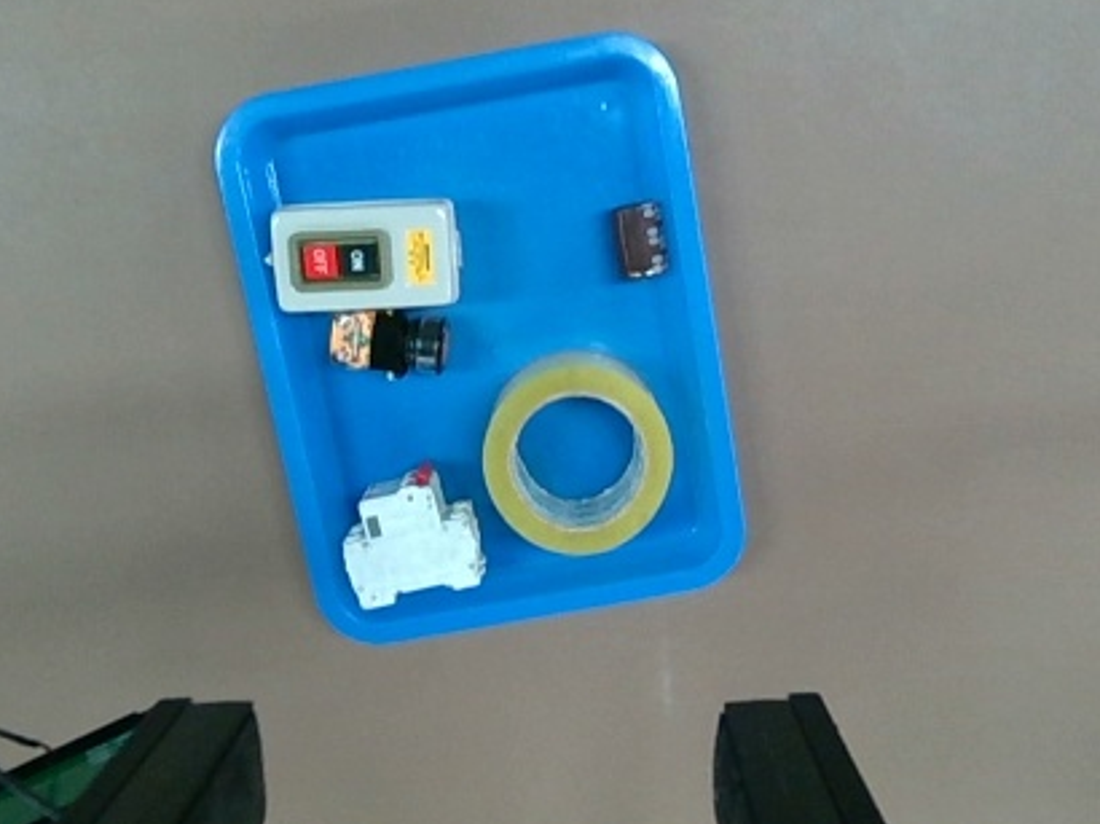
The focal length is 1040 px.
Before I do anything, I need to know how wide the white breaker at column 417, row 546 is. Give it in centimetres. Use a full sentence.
The white breaker at column 417, row 546 is approximately 8.0 cm in width.
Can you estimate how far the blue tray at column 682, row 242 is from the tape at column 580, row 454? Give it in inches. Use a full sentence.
The blue tray at column 682, row 242 lies at a distance from the tape at column 580, row 454 of about 5.9 in.
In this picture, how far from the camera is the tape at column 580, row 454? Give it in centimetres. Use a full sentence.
From where the picture was taken, the tape at column 580, row 454 is about 65.3 cm away.
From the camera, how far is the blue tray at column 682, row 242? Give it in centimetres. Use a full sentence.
In this image, the depth of the blue tray at column 682, row 242 is roughly 59.9 cm.
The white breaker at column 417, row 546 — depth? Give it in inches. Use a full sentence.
From where the picture was taken, the white breaker at column 417, row 546 is about 24.5 in away.
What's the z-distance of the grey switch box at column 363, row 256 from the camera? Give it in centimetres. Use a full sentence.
From the lens, the grey switch box at column 363, row 256 is about 57.1 cm away.
